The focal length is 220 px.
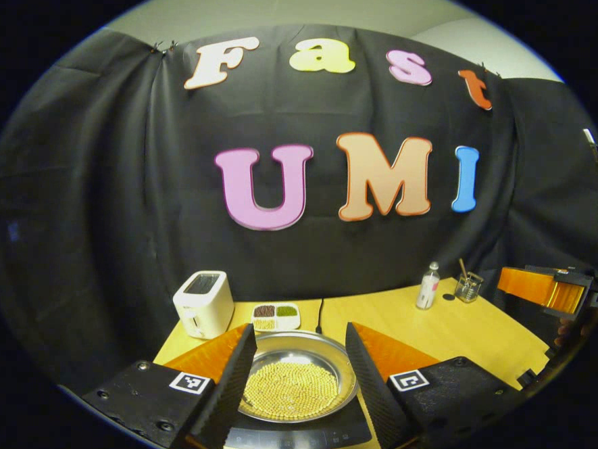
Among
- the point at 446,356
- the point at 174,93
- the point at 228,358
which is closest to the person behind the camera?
the point at 228,358

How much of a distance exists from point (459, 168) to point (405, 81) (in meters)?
0.405

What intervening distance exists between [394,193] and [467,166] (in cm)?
34.9

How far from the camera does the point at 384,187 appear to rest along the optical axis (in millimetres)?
627

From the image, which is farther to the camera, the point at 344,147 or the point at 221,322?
the point at 344,147

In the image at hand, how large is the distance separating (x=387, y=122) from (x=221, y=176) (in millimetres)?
565

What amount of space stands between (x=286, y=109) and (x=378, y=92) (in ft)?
1.030

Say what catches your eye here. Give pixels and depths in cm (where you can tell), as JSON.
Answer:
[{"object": "divided dish", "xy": [276, 314], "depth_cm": 62.5}, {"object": "toaster", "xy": [203, 304], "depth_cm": 47.0}, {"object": "pot", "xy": [298, 381], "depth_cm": 32.2}, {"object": "induction cooktop", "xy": [298, 435]}]

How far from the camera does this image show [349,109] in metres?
0.573

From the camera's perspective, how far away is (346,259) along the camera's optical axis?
699mm

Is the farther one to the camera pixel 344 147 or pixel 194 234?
pixel 194 234

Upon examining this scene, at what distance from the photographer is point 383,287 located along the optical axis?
732 millimetres

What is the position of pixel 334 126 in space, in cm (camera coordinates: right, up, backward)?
(10.9, 34.0, -58.9)

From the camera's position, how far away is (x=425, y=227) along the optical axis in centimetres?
67.0

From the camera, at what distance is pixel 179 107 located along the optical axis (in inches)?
22.71

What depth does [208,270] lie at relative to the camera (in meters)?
0.714

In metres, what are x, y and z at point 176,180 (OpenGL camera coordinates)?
(-0.419, 0.174, -0.638)

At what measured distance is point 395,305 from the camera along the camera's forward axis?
634mm
